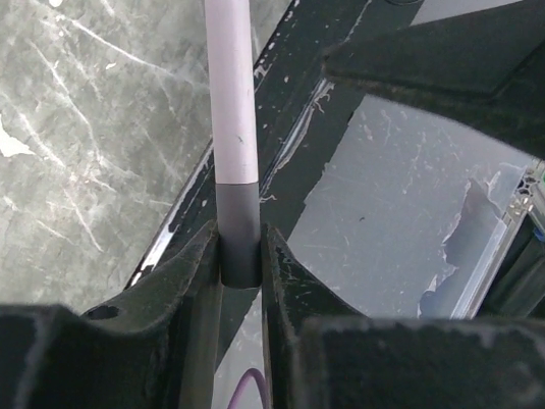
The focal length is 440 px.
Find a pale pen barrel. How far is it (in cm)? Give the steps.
Location: (231, 84)
Edge pixels: (211, 110), (254, 107)
Apparent size = √((254 − 211)² + (110 − 107)²) = 43 px
Actual size ≈ 1.2 cm
Depth = focal length × actual size / apparent size = 440 × 1.2 / 43 = 12.3 cm
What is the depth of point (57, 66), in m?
0.256
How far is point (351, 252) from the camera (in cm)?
45.9
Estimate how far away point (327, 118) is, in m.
0.386
